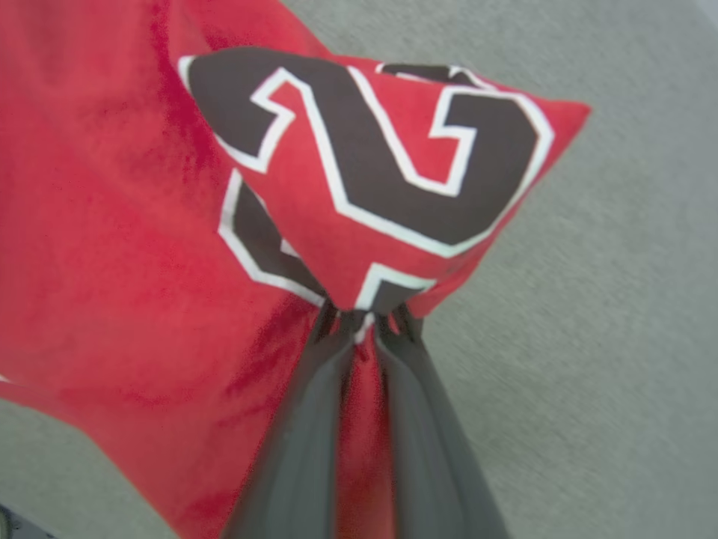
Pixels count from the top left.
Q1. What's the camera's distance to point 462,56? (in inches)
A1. Point 462,56 appears at a camera distance of 6.9 in.

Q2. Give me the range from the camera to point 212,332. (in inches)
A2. The estimated depth of point 212,332 from the camera is 5.4 in.

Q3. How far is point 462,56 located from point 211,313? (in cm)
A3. Point 462,56 and point 211,313 sit about 16.3 cm from each other.

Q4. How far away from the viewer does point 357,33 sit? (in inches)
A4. Looking through the camera, point 357,33 is about 6.3 in away.

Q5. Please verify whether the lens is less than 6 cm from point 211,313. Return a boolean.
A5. False

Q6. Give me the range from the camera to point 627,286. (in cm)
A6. Point 627,286 sits 19.4 cm from the camera.

